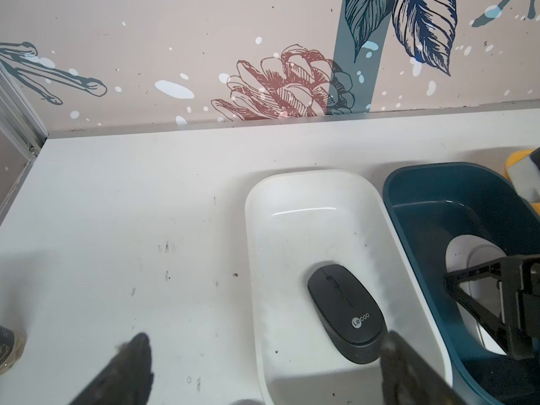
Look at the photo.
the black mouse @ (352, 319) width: 0.058 metres
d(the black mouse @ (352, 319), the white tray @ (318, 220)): 0.133 metres
